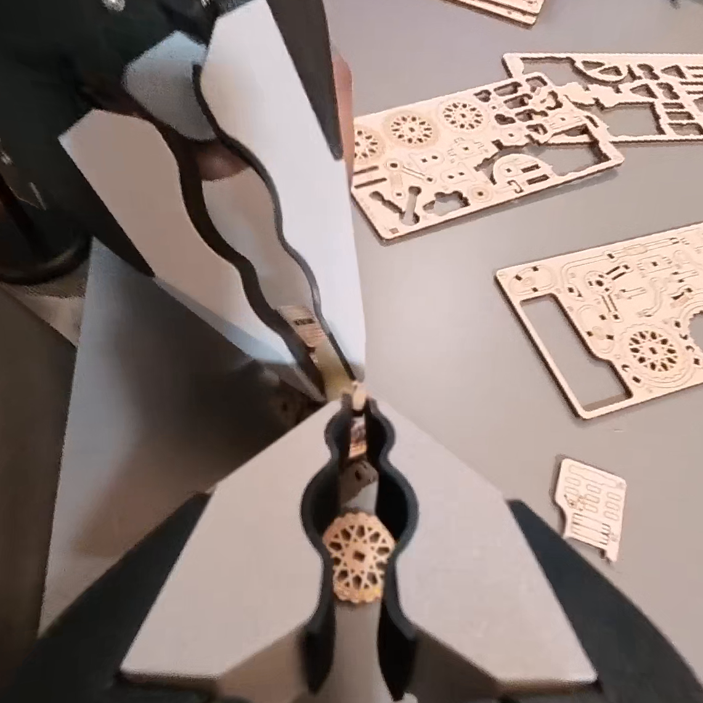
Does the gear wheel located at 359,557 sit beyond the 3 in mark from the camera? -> Yes.
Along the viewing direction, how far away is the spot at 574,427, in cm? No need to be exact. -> 22 cm.
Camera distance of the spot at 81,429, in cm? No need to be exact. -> 20 cm.
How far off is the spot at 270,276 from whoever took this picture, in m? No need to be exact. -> 0.25 m.
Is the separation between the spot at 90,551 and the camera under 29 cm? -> Yes.
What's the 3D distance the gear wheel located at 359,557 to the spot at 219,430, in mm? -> 78 mm.
